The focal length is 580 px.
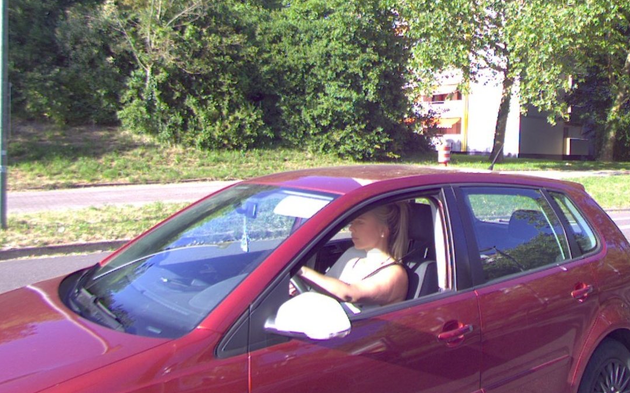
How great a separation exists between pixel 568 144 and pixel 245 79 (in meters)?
34.9

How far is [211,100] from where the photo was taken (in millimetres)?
20680

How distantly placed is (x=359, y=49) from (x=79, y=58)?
9835 mm

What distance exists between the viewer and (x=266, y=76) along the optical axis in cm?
2204

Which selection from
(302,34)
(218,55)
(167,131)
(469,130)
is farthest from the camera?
(469,130)

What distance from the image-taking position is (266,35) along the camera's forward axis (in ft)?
73.9

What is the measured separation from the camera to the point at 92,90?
66.9 feet

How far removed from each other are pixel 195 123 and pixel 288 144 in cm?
342

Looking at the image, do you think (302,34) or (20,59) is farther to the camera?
(302,34)

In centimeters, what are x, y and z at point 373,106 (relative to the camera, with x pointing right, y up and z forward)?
(237, 353, 2331)

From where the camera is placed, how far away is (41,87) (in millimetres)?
19508

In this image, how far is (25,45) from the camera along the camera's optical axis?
20151 millimetres

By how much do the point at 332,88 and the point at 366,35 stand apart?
2.80 m

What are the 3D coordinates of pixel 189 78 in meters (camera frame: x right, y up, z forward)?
(-4.36, 4.06, 21.18)

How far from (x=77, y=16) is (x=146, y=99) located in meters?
4.51

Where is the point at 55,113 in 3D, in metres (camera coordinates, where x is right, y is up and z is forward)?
(-8.07, 2.56, 19.48)

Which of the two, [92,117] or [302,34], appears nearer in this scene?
[92,117]

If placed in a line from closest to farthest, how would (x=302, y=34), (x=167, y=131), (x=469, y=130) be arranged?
(x=167, y=131), (x=302, y=34), (x=469, y=130)

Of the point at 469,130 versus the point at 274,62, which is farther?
the point at 469,130

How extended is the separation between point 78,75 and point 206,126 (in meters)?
4.39

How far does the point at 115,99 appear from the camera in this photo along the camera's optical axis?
806 inches

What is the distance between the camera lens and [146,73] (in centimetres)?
2005

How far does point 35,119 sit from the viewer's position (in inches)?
780
